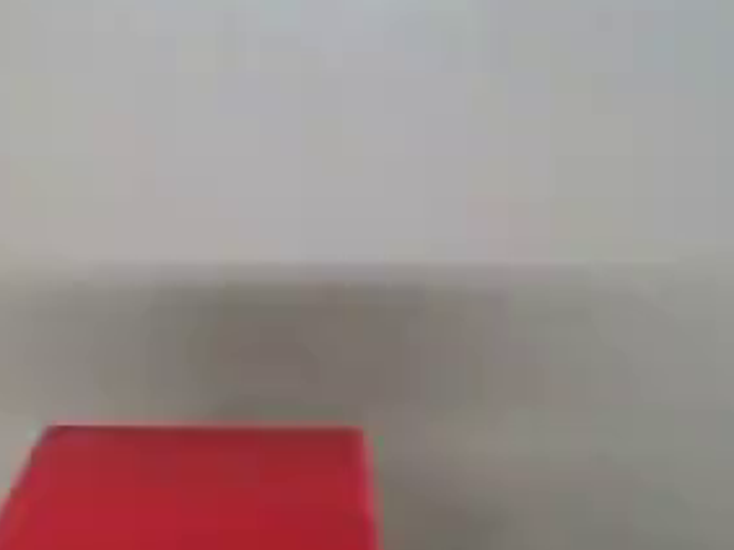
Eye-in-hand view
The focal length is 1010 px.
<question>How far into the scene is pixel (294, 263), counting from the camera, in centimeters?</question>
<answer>22.8cm, roughly.</answer>
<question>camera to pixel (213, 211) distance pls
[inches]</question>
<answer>I'd estimate 8.9in.</answer>
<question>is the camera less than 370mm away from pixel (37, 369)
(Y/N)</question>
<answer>Y</answer>
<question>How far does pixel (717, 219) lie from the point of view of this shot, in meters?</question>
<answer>Close to 0.232m.</answer>
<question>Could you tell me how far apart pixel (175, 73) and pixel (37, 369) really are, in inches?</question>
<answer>approx 3.0in</answer>
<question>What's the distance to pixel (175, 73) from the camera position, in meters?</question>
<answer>The camera is 0.220m from pixel (175, 73).</answer>
